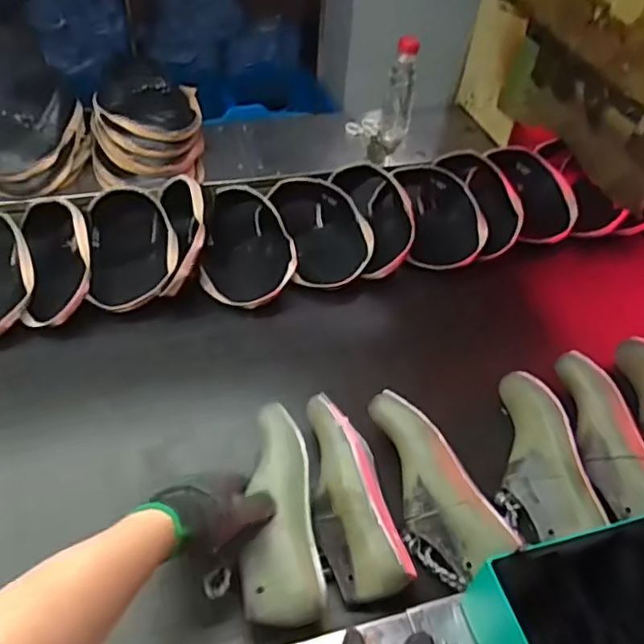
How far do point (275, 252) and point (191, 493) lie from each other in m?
0.488

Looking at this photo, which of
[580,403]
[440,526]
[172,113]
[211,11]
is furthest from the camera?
[211,11]

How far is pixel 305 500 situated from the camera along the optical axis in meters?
0.637

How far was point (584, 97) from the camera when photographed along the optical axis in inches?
37.70

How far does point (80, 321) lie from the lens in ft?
2.798

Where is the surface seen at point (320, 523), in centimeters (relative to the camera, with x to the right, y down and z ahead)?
(-0.1, 21.7, 64.5)

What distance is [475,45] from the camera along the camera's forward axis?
1.242 metres

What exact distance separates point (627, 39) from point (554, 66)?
0.174m

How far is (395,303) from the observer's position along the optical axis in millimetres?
893

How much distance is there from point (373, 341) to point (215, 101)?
6.850ft

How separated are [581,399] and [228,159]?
2.511 feet

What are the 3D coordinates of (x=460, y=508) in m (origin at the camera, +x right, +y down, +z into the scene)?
(0.151, 0.203, 0.653)

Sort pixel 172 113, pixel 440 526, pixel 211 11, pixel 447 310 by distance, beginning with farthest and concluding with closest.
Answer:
pixel 211 11, pixel 172 113, pixel 447 310, pixel 440 526

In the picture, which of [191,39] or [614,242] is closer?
[614,242]

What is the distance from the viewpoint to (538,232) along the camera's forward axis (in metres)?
1.127

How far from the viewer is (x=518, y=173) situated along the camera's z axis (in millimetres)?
1150

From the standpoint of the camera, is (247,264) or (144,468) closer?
(144,468)

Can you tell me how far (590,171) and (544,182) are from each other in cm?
12.5

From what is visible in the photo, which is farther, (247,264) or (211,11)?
(211,11)

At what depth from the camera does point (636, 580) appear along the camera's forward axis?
54.5cm

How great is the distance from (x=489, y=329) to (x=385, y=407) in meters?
0.338

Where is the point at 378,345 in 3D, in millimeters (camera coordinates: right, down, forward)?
(79, 33, 834)

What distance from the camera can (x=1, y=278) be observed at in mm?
896
